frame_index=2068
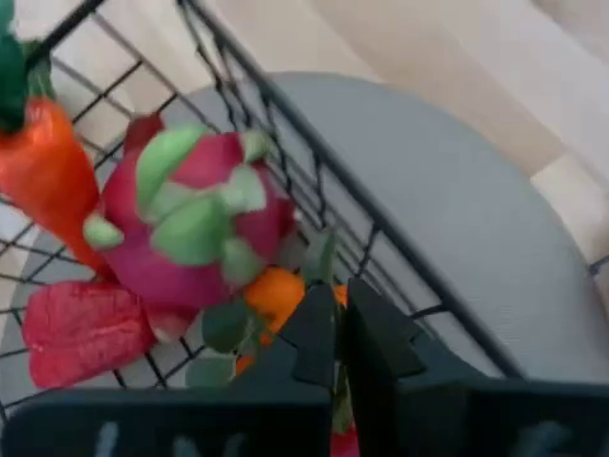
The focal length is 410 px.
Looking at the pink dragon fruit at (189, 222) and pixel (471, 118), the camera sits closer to the pink dragon fruit at (189, 222).
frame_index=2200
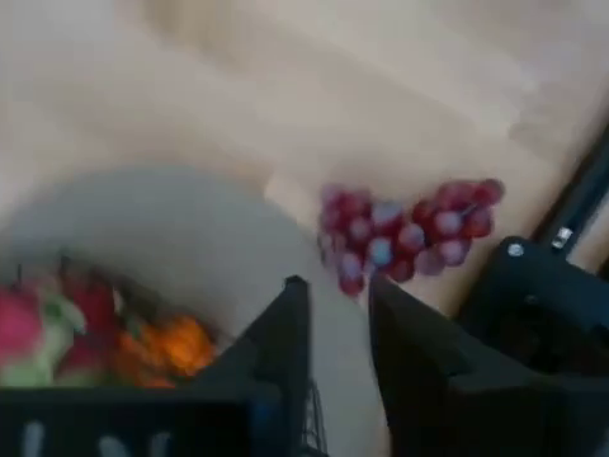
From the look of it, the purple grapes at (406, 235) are 26.1 centimetres from the camera.
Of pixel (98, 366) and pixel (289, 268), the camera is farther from pixel (289, 268).
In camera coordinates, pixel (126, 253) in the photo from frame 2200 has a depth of 33.6 centimetres.
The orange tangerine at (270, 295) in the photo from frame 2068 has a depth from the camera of 16.4 centimetres.
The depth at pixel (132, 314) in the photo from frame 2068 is 21.3 centimetres.
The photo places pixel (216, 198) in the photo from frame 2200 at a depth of 32.2 centimetres.
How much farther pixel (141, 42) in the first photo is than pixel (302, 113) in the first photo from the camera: 4.5 centimetres.
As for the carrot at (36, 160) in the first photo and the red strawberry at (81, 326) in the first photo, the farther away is the red strawberry.
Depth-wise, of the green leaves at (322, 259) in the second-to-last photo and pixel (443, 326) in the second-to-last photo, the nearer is the green leaves at (322, 259) in the second-to-last photo.
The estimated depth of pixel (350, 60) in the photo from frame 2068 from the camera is 26.6 centimetres.
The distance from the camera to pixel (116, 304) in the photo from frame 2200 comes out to 29.8 centimetres.
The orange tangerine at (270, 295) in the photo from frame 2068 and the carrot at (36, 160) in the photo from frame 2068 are 10.2 centimetres apart.
